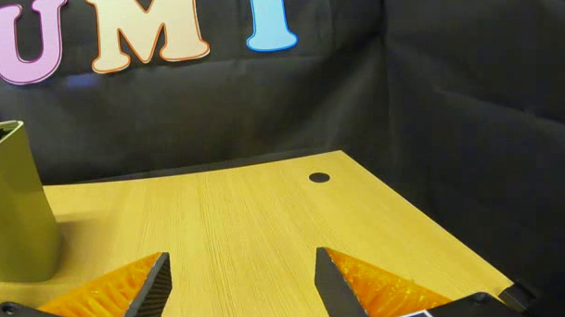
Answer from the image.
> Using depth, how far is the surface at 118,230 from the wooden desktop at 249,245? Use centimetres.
28.0
